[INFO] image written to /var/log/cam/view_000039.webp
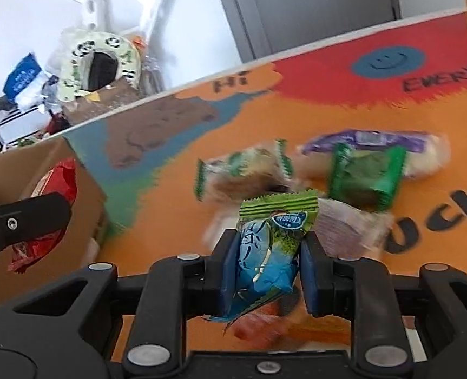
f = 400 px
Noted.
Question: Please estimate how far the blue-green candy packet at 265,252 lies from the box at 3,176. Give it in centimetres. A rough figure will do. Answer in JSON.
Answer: {"estimate_cm": 35}

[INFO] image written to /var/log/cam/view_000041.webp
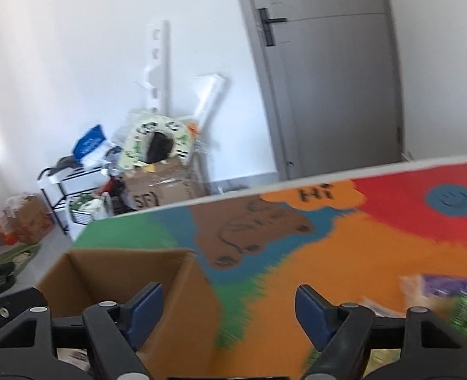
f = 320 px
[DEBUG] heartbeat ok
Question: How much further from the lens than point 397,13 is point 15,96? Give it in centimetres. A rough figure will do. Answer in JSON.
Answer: {"estimate_cm": 45}

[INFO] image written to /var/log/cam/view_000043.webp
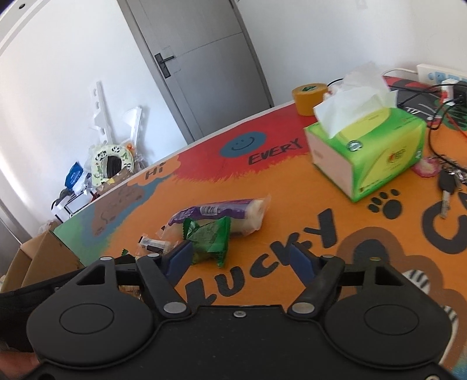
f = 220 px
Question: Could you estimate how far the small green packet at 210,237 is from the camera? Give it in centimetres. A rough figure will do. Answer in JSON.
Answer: {"estimate_cm": 21}

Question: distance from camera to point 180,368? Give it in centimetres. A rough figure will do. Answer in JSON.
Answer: {"estimate_cm": 4}

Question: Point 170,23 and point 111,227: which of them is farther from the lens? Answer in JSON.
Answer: {"estimate": "point 170,23"}

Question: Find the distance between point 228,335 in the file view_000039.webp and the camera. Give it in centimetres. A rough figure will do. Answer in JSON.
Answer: {"estimate_cm": 25}

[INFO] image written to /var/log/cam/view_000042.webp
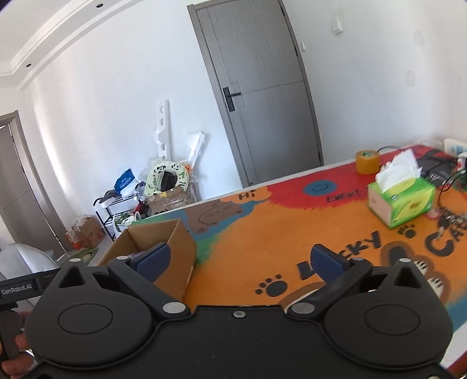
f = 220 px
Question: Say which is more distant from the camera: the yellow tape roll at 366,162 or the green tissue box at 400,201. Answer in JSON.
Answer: {"estimate": "yellow tape roll"}

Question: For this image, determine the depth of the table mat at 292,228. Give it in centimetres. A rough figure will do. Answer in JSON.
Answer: {"estimate_cm": 46}

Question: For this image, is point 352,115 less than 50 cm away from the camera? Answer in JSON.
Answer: {"estimate": false}

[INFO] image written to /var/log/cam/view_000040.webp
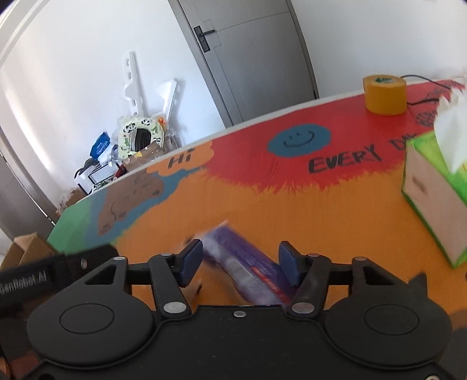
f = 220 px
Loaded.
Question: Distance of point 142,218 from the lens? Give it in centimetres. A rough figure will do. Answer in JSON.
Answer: {"estimate_cm": 30}

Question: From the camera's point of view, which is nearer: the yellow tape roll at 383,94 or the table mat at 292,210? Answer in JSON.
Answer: {"estimate": "table mat"}

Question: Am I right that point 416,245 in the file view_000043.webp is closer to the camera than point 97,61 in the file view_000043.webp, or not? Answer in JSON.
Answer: {"estimate": true}

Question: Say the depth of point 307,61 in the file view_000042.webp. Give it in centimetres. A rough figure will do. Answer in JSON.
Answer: {"estimate_cm": 162}

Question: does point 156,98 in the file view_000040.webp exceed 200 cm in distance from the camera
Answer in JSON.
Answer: {"estimate": false}

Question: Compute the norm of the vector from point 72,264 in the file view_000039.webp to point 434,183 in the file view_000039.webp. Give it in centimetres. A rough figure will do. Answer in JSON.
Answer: {"estimate_cm": 29}

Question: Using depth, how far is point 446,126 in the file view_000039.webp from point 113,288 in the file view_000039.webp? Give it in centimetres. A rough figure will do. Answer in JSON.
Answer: {"estimate_cm": 34}

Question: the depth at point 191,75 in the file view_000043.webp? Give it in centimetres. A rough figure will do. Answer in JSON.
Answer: {"estimate_cm": 160}

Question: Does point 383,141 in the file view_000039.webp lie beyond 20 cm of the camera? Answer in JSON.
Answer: {"estimate": true}

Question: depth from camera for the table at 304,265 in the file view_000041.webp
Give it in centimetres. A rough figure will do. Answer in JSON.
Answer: {"estimate_cm": 36}

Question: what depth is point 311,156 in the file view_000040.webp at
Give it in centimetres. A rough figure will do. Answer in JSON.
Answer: {"estimate_cm": 26}

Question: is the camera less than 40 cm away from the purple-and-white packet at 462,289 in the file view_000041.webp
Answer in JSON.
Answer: {"estimate": true}

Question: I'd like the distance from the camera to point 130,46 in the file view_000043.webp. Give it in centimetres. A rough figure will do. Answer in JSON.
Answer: {"estimate_cm": 132}

